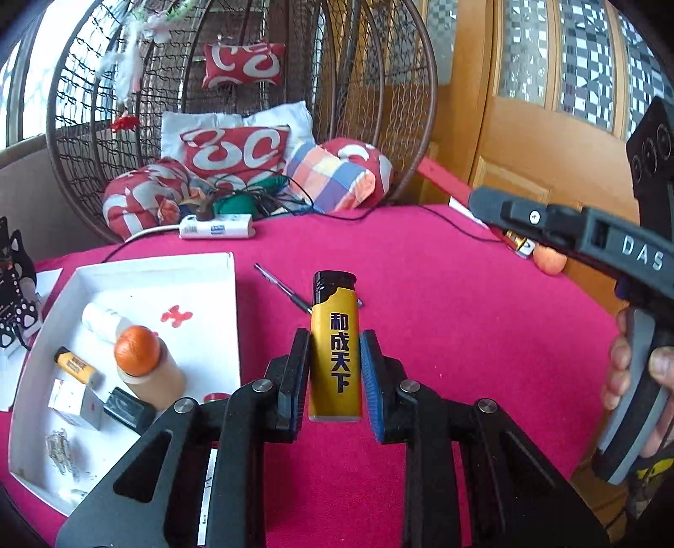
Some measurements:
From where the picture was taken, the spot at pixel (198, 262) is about 29.5 centimetres away.
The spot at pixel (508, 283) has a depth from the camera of 37.8 centimetres.
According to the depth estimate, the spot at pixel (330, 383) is 10.3 centimetres from the camera.
